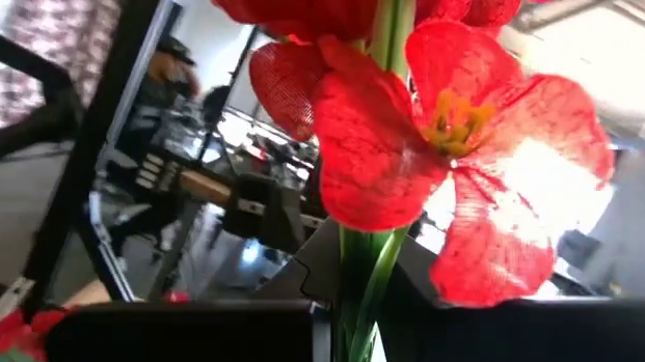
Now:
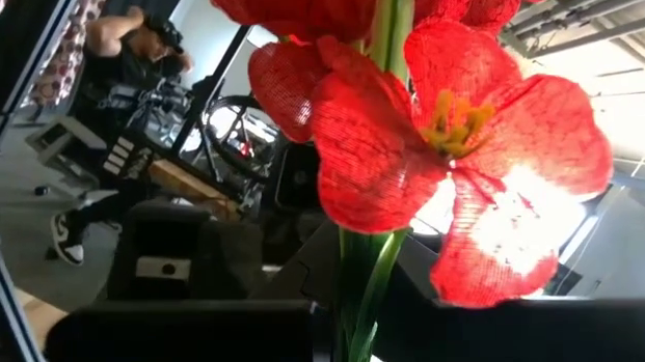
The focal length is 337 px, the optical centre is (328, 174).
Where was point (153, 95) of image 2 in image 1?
[172, 112]
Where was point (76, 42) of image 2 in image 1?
[89, 69]
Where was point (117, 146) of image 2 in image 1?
[148, 163]
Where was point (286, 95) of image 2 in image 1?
moved
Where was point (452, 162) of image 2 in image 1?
moved
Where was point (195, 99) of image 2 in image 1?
[209, 111]
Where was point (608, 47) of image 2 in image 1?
[605, 14]
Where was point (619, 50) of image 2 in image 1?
[617, 16]
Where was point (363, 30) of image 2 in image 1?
moved
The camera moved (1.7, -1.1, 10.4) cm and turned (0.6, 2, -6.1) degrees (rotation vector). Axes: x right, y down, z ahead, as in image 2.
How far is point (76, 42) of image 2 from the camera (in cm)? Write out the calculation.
In image 1: (89, 69)
Lens distortion: small
Without the rotation = (89, 69) rotated by (-0.6, -2, 6.1) degrees = (85, 44)
Shift in x = 85 - 76 = 9 px, too small to triangulate
Estimated depth: about 289.1 cm
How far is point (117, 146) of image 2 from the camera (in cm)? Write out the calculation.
In image 1: (148, 163)
Lens distortion: small
Without the rotation = (148, 163) rotated by (-0.6, -2, 6.1) degrees = (135, 146)
Shift in x = 135 - 117 = 18 px
Pixels from centre = 135 - 328 = -193 px
Depth = (focal length * move right - pixels from centre * move ahead) / shift = (337 * 1.7 - (-193) * 10.4) / 18 = (572.9 - (-2007.2)) / 18 = 2580.1 / 18 = 143.3 cm
